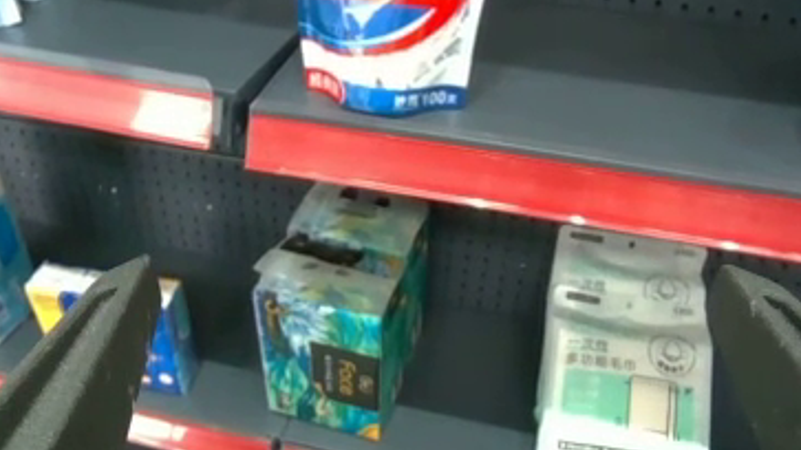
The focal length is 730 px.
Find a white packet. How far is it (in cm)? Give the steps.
Position in the image: (625, 373)
Edge pixels: (542, 363), (711, 382)
Size in the image = √((711 − 542)² + (382 − 363)²) = 170 px
True size ≈ 17.6 cm
Distance = focal length × true size ÷ size in the image = 730 × 17.6 ÷ 170 = 75.6 cm
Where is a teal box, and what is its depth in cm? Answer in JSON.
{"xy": [336, 309], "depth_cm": 67.3}
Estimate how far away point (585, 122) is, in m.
0.53
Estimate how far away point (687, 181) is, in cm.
48.1
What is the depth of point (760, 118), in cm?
55.1
